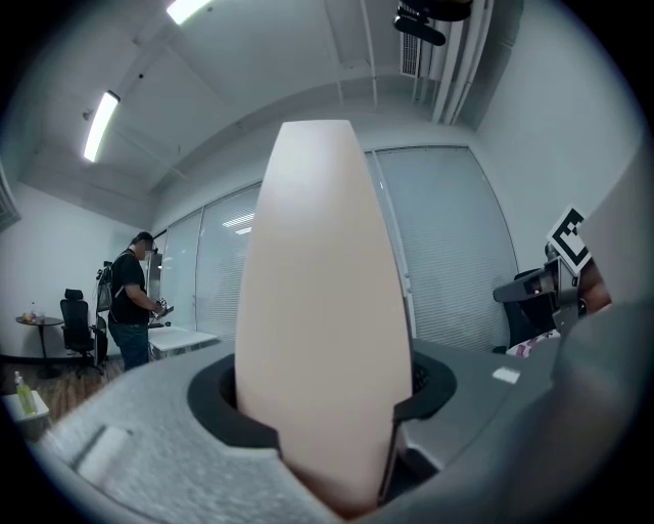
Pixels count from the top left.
### Pick the nearer of the surface at 252,174 and the surface at 204,340.
(A) the surface at 204,340
(B) the surface at 252,174
A

### camera to the surface at 394,145 longer than camera to the surface at 225,187?
(A) No
(B) Yes
A

### Could you check if the surface at 393,167 is closer to the camera than 50 centimeters?
(A) Yes
(B) No
B

